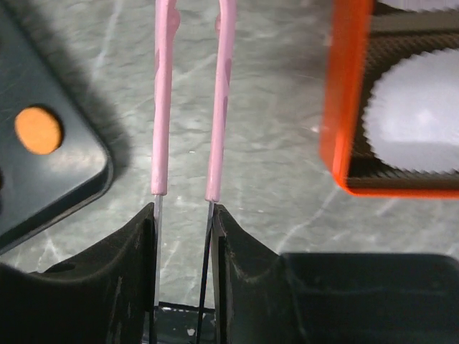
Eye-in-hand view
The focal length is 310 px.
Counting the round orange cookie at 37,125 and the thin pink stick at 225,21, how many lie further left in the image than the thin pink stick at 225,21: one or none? one
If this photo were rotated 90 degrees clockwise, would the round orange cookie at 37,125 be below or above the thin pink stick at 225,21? above
